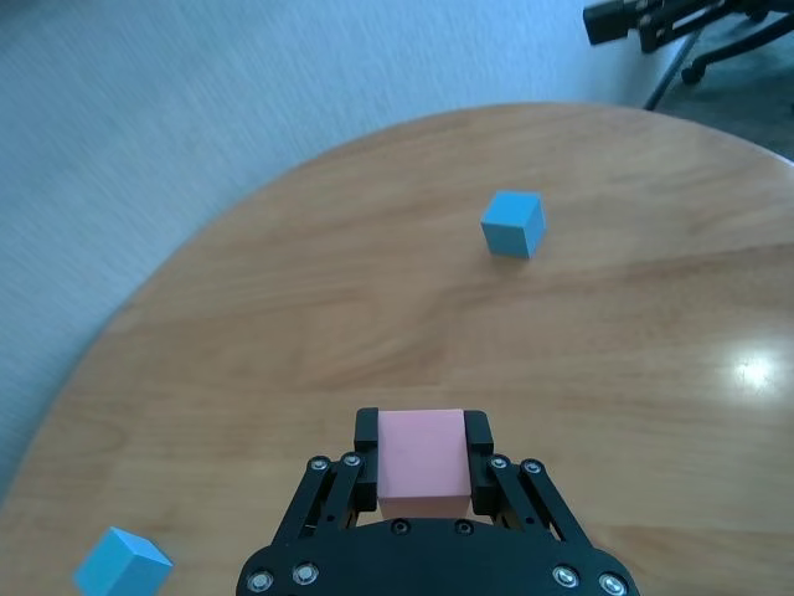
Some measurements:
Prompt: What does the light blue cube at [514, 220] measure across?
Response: I'd estimate 4.3 cm.

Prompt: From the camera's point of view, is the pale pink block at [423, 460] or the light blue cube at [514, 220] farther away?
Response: The light blue cube is further.

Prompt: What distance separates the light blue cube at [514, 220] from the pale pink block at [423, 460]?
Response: Estimated: 19.7 cm.

